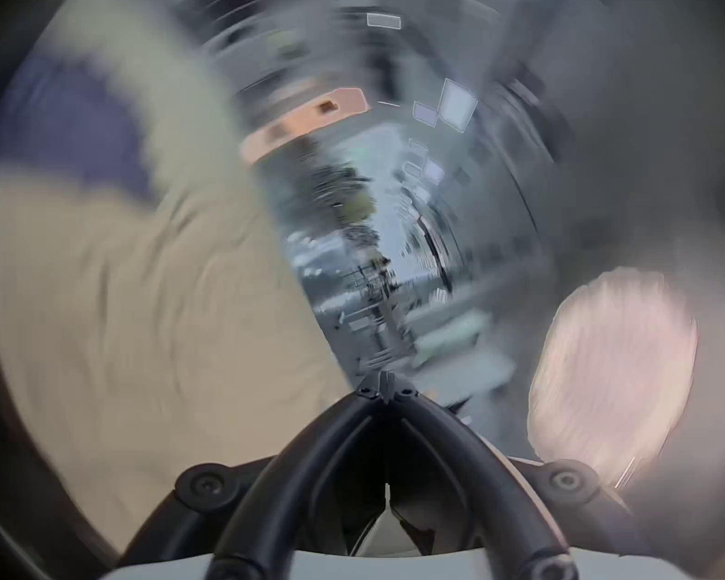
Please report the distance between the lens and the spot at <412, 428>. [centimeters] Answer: approximately 7.7 cm
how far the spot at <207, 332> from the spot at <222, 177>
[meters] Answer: approximately 0.498 m
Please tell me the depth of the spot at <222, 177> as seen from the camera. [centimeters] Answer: approximately 70.0 cm
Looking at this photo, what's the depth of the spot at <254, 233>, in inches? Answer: approximately 34.5 in
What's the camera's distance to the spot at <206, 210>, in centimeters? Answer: approximately 57.7 cm
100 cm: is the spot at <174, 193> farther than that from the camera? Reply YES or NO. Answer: NO
